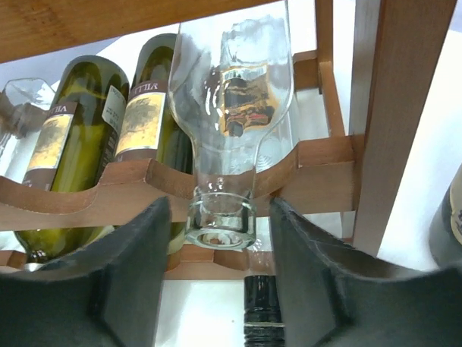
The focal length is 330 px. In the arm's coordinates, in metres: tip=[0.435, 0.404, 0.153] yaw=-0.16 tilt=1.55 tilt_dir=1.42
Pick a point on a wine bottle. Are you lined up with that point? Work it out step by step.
Wine bottle: at (154, 138)
Where the gripper would land if it went straight down: (219, 202)
Error right in the image ≈ -0.071 m
Error up in the image ≈ 0.106 m
Image right, in the arm's axes = (cos(yaw), sin(yaw)) = (cos(-0.16), sin(-0.16)) = (0.987, -0.159)
Image up, in the arm's axes = (-sin(yaw), cos(yaw)) = (0.159, 0.987)
Move = error right × image right + error up × image up = -0.071 × (0.987, -0.159) + 0.106 × (0.159, 0.987) = (-0.053, 0.116) m
Goal = tip + move = (0.435, 0.404) + (-0.053, 0.116) = (0.382, 0.520) m
Length of the move = √((-0.053)² + 0.116²) = 0.128 m
Lined up (within 0.02 m)? 0.128 ≥ 0.02, so no
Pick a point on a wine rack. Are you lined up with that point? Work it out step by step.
Wine rack: at (339, 174)
Where the gripper would land if it went straight down: (219, 202)
Error right in the image ≈ 0.053 m
Error up in the image ≈ 0.003 m
Image right, in the arm's axes = (cos(yaw), sin(yaw)) = (cos(-0.16), sin(-0.16)) = (0.987, -0.159)
Image up, in the arm's axes = (-sin(yaw), cos(yaw)) = (0.159, 0.987)
Move = error right × image right + error up × image up = 0.053 × (0.987, -0.159) + 0.003 × (0.159, 0.987) = (0.053, -0.005) m
Goal = tip + move = (0.435, 0.404) + (0.053, -0.005) = (0.488, 0.399) m
Length of the move = √(0.053² + (-0.005)²) = 0.053 m
Lined up (within 0.02 m)? 0.053 ≥ 0.02, so no
